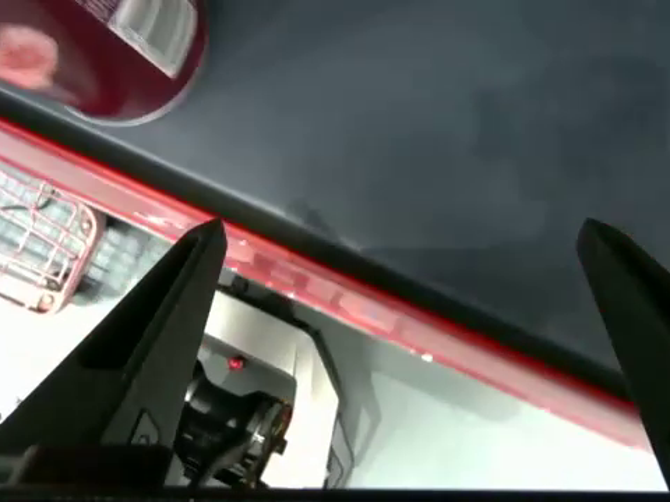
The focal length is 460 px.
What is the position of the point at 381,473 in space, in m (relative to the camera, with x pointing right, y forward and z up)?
(0.108, 1.036, -0.506)

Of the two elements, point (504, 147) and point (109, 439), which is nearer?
point (109, 439)

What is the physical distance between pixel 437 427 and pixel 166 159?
0.988 meters

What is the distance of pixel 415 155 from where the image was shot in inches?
6.54

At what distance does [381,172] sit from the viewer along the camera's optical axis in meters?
0.167

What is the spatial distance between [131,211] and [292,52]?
0.312ft

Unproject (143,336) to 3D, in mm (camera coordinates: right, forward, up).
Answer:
(-36, 90, -16)

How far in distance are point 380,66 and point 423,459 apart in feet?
3.346

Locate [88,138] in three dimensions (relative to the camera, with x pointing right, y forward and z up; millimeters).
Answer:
(-96, 187, 44)

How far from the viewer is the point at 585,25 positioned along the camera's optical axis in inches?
6.33

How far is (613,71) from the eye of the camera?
159 mm

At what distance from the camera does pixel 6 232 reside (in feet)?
3.842

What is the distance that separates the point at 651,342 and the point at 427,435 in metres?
1.020

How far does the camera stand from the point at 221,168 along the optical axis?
0.572 feet

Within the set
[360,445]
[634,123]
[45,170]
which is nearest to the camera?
[634,123]

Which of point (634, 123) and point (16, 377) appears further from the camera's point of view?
point (16, 377)

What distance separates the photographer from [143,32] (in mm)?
143

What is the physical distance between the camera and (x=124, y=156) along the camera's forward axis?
18.3cm

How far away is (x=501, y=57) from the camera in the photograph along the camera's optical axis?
0.164 metres

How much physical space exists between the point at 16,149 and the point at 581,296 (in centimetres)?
23.3

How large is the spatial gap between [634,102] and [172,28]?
0.530ft

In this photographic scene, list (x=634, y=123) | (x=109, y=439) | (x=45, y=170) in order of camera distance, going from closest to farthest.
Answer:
(x=109, y=439) < (x=634, y=123) < (x=45, y=170)

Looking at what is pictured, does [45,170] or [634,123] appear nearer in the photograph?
[634,123]
